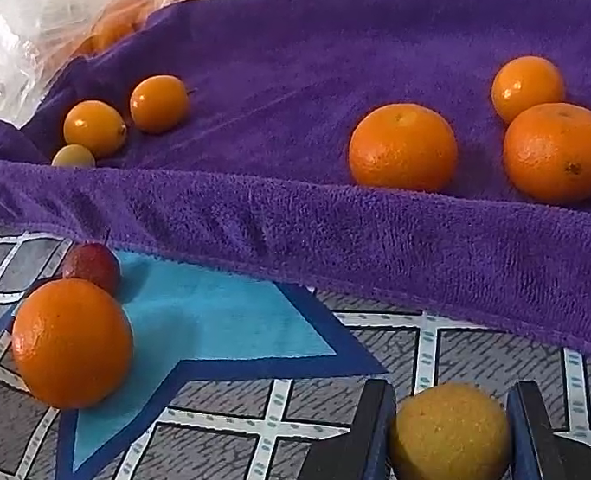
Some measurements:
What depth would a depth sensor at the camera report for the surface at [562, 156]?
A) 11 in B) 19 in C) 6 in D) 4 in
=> C)
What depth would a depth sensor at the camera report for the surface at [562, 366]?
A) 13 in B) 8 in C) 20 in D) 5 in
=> D)
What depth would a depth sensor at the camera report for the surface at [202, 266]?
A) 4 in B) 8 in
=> B)
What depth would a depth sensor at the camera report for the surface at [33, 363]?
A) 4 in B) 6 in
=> B)
